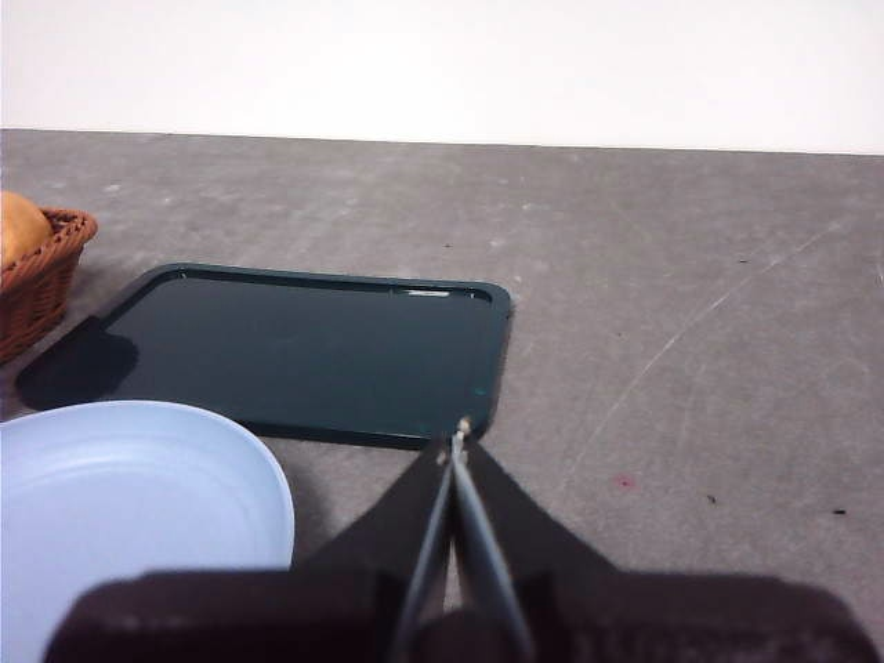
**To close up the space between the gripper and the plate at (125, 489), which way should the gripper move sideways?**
left

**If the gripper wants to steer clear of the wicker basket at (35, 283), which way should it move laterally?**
right

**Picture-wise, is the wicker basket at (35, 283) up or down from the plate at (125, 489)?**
up

